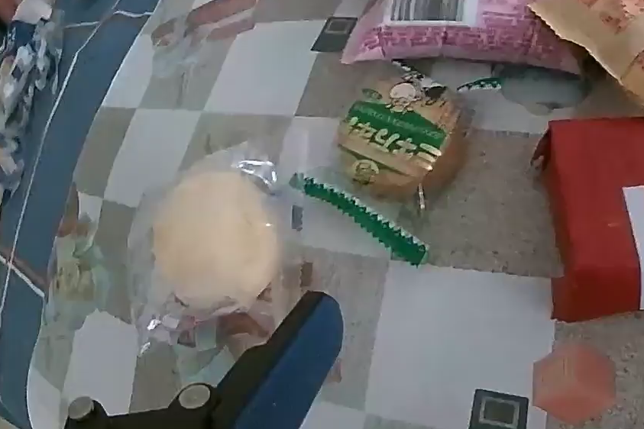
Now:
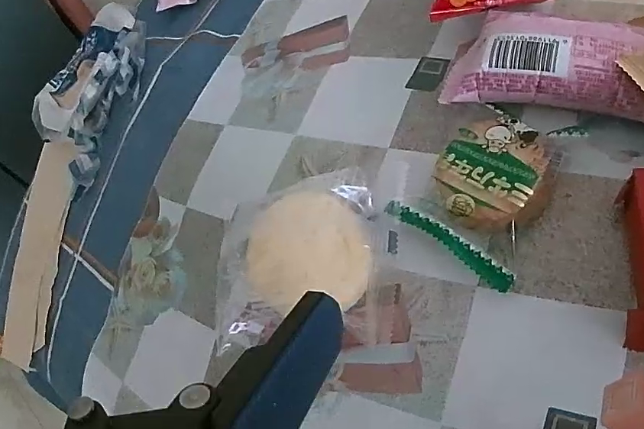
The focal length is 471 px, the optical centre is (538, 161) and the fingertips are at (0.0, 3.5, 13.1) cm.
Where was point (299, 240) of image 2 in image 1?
[202, 224]
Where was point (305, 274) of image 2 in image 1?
[210, 260]
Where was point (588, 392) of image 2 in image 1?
[517, 372]
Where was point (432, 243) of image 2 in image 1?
[337, 215]
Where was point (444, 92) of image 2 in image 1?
[347, 51]
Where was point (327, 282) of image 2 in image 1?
[232, 266]
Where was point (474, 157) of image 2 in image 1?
[377, 119]
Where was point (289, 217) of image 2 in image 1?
[191, 201]
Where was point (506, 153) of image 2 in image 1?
[412, 111]
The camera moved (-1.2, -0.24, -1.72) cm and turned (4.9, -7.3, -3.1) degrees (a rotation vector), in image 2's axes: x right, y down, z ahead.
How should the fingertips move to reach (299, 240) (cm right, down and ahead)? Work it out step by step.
In image 1: (202, 224)
Lens distortion: too large to triangulate
Estimated depth: about 17.1 cm
Right of the camera: about -9.7 cm
Down from the camera: about 3.2 cm
Offset = (right, down, depth) - fingertips = (-9.7, 3.2, 17.1) - (0.0, 3.5, 13.1) = (-9.7, -0.3, 4.0) cm
Between the fingers? no
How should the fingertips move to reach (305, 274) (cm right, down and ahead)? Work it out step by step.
In image 1: (210, 260)
Lens distortion: too large to triangulate
Estimated depth: about 16.5 cm
Right of the camera: about -9.2 cm
Down from the camera: about 4.4 cm
Offset = (right, down, depth) - fingertips = (-9.2, 4.4, 16.5) - (0.0, 3.5, 13.1) = (-9.2, 0.9, 3.4) cm
Between the fingers? no
